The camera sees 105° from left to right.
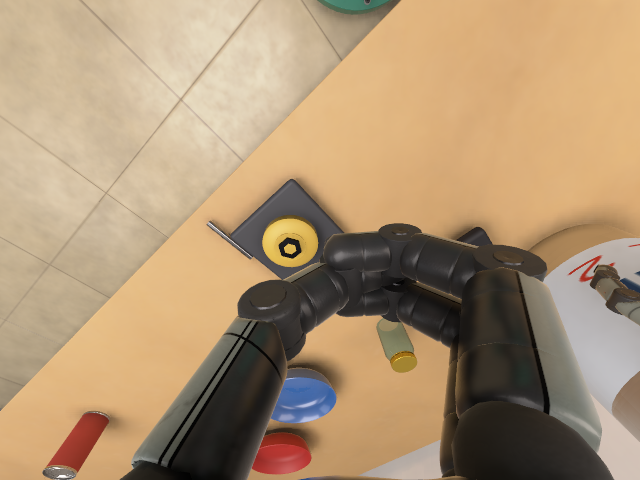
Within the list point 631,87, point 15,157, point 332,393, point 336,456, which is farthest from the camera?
point 15,157

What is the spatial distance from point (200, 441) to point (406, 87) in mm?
390

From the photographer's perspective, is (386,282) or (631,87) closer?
(386,282)

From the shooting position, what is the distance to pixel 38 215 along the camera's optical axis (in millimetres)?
1219

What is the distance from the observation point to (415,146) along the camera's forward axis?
1.176 feet

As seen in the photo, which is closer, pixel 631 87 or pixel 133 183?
pixel 631 87

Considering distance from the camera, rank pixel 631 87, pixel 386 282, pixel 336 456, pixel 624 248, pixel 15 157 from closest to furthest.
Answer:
pixel 386 282 → pixel 631 87 → pixel 624 248 → pixel 336 456 → pixel 15 157

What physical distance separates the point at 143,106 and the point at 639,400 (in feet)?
5.063

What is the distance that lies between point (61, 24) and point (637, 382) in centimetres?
174.4

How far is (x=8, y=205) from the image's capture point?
1.186m

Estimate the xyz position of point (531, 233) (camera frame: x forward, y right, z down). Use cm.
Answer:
(44.4, 38.3, -1.2)

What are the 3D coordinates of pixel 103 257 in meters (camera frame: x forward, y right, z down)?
(1.351, -1.193, 0.096)

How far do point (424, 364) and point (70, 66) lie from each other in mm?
1611

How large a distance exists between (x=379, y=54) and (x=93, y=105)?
128.4 centimetres

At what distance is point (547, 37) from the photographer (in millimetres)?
307

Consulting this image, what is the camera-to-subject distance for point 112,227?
4.177 feet

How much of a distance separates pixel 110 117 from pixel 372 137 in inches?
49.07

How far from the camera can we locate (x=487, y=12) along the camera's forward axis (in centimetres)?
29.1

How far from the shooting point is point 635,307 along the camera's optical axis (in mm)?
234

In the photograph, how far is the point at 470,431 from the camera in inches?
1.47

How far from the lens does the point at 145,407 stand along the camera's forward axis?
0.614 m

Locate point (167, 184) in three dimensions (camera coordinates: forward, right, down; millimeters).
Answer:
(1189, -739, -269)

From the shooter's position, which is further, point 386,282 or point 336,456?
point 336,456
